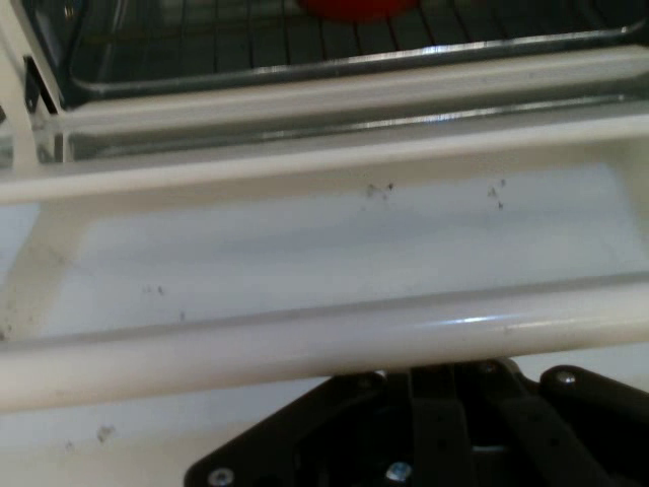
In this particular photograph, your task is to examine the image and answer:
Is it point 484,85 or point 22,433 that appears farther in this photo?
point 484,85

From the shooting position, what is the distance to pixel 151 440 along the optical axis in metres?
0.29

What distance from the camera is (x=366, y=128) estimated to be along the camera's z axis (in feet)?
1.30

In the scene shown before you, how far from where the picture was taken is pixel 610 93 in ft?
1.31

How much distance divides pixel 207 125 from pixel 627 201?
0.842 ft

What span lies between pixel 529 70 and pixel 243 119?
0.590ft

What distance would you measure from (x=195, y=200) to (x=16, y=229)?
0.11 meters

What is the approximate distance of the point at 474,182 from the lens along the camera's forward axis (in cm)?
38.6

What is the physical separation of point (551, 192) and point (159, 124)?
24.3cm

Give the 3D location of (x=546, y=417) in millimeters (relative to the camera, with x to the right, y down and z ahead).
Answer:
(39, 31, 109)

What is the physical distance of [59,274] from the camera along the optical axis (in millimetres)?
360

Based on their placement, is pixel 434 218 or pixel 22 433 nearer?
pixel 22 433

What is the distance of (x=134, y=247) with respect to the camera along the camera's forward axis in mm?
370

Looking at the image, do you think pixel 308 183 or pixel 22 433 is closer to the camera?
pixel 22 433

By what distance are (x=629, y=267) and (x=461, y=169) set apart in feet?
0.37

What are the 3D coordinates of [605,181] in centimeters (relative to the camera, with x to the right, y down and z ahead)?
(17.2, -3.8, 37.9)

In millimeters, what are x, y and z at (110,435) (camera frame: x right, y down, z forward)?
(-100, 90, 289)

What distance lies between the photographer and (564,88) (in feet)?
1.29

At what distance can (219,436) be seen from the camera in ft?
0.93

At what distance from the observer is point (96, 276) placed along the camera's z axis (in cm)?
35.7

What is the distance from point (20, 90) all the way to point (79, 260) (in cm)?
10.1
